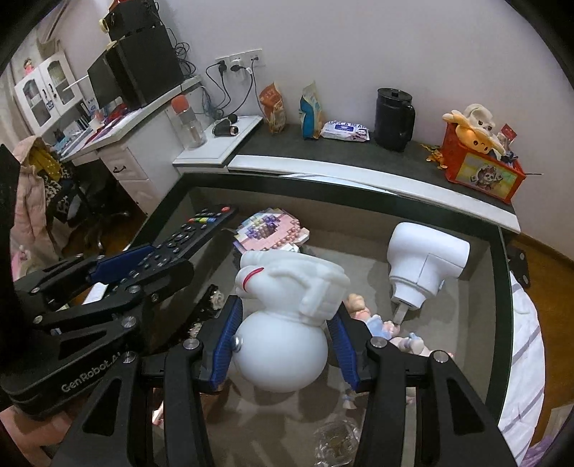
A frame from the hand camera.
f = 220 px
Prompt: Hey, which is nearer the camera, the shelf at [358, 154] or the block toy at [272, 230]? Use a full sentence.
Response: Looking at the shelf at [358, 154] and the block toy at [272, 230], the camera sits closer to the block toy.

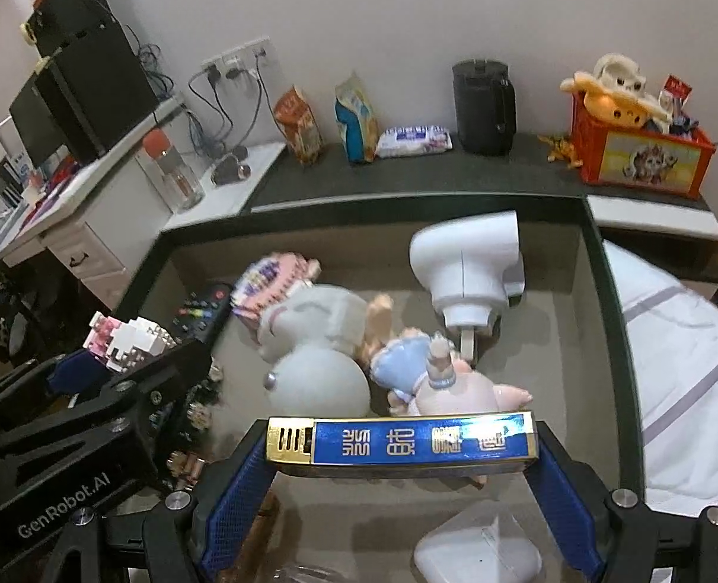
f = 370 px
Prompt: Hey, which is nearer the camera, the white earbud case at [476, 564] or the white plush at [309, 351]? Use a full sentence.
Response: Looking at the white earbud case at [476, 564] and the white plush at [309, 351], the camera sits closer to the white earbud case.

